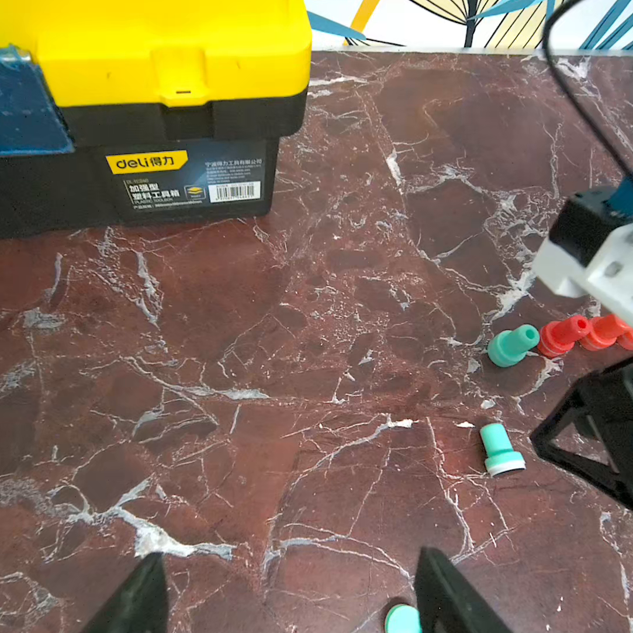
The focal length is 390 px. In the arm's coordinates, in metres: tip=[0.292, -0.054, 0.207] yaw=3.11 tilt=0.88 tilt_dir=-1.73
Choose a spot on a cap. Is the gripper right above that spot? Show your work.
Cap: at (404, 629)
Going straight down, the gripper lands at: (253, 536)
Gap right in the image ≈ 0.103 m
Gap up in the image ≈ -0.054 m
Image right, in the arm's axes = (cos(yaw), sin(yaw)) = (cos(3.11), sin(3.11)) = (-1.000, 0.032)
Image up, in the arm's axes = (-sin(yaw), cos(yaw)) = (-0.032, -1.000)
Move = gap right · image right + gap up · image up = 0.103 · (-1.000, 0.032) + (-0.054) · (-0.032, -1.000) = (-0.101, 0.057) m
Target = tip + move = (0.292, -0.054) + (-0.101, 0.057) = (0.191, 0.003) m
Distance to move = √((-0.101)² + 0.057²) = 0.116 m
Lined up (within 0.02 m)? 0.116 ≥ 0.02, so no
